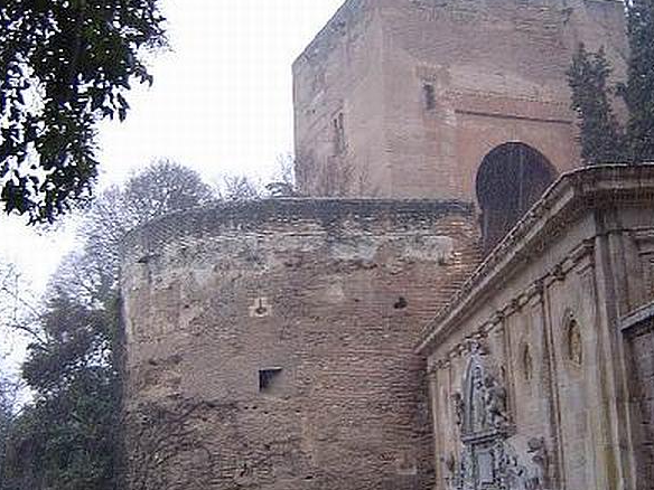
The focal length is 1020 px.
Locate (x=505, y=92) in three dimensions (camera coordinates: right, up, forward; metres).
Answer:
(4.01, 3.43, 23.22)

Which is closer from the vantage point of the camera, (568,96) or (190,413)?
(190,413)

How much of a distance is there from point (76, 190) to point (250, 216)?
12.5m

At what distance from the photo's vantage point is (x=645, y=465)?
7.30 metres

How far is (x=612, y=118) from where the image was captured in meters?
19.0

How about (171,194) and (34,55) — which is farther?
(171,194)

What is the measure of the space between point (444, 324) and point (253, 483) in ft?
15.3

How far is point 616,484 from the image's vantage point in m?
7.55

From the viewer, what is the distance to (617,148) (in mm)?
18024

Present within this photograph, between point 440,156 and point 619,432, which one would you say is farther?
point 440,156

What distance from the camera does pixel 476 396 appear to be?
487 inches

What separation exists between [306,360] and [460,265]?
317 centimetres

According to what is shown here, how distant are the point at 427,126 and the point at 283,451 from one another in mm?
8756

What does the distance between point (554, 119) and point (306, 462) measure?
36.3 feet

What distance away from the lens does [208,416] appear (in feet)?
56.2

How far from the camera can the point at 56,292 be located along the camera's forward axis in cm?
2913

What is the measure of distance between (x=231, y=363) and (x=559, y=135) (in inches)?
415

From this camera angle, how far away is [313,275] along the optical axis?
17338mm

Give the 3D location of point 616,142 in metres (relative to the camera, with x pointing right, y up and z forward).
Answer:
(5.11, 1.81, 18.28)

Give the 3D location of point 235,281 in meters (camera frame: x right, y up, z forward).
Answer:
(-1.57, -0.62, 17.46)

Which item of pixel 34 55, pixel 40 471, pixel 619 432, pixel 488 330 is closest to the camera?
pixel 34 55

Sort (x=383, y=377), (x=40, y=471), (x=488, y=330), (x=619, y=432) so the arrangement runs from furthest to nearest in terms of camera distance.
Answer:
(x=40, y=471)
(x=383, y=377)
(x=488, y=330)
(x=619, y=432)

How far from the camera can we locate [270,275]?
1736cm
